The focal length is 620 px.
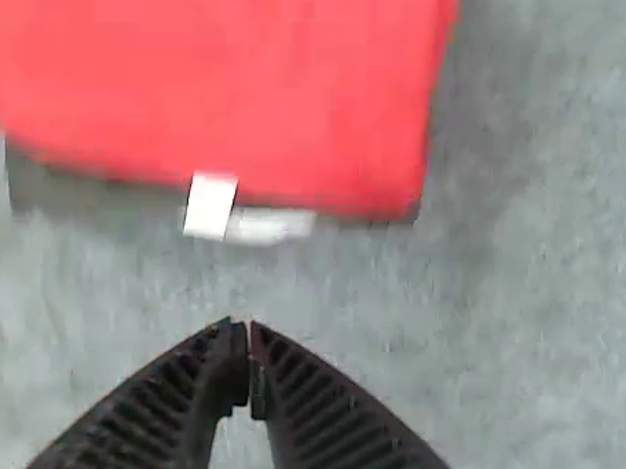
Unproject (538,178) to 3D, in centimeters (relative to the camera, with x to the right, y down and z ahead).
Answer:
(11.6, -2.9, 32.9)

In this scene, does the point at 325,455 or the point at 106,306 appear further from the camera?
the point at 106,306

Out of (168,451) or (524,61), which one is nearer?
(168,451)

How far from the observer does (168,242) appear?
11.78 inches

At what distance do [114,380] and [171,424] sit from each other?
0.209 m

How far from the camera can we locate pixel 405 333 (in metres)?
0.312

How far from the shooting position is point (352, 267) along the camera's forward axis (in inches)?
12.25

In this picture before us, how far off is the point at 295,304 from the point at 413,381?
0.071m

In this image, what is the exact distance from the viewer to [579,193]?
33.2 centimetres

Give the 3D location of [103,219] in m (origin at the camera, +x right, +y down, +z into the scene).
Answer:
(-0.100, -0.007, 0.296)

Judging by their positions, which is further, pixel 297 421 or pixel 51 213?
pixel 51 213

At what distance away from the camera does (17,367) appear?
0.943ft

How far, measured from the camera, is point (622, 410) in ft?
1.071

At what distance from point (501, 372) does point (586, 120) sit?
0.138 metres

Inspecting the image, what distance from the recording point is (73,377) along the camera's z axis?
29.0 cm

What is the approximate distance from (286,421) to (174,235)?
8.19 inches

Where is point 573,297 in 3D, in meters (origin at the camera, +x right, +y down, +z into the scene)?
(0.133, 0.033, 0.328)

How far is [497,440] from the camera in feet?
1.037

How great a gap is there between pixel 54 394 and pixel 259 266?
0.374ft

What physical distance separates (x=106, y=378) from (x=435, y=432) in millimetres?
163

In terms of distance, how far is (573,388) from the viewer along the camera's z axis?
1.063 ft
